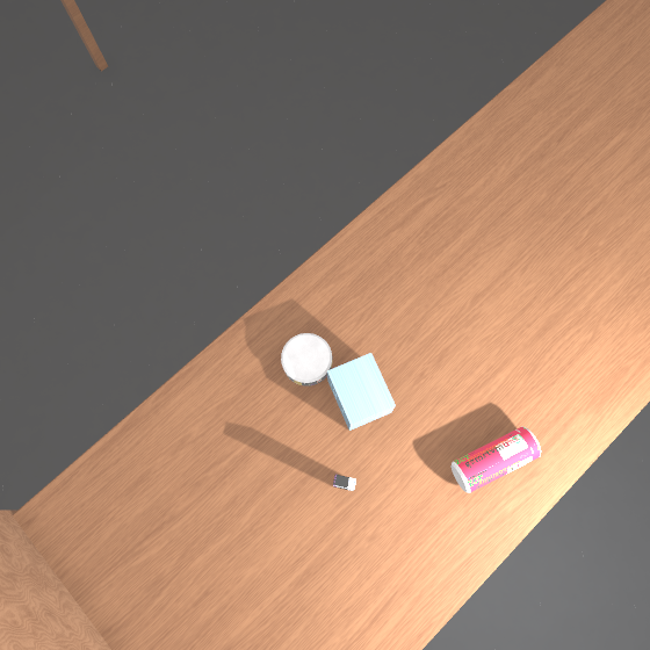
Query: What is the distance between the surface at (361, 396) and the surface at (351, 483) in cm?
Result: 13.3
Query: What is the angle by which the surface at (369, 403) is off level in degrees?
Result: 0
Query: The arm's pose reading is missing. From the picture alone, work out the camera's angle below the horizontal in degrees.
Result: 73
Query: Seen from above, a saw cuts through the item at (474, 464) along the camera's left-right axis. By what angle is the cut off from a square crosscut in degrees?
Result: 67
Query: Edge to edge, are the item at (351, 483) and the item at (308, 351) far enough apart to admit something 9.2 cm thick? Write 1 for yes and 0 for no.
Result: 1
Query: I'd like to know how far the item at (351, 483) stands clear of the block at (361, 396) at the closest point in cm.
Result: 7.7
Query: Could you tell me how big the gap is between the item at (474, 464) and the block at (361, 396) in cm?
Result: 12.2
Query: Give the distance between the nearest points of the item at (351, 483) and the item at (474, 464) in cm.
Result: 15.3
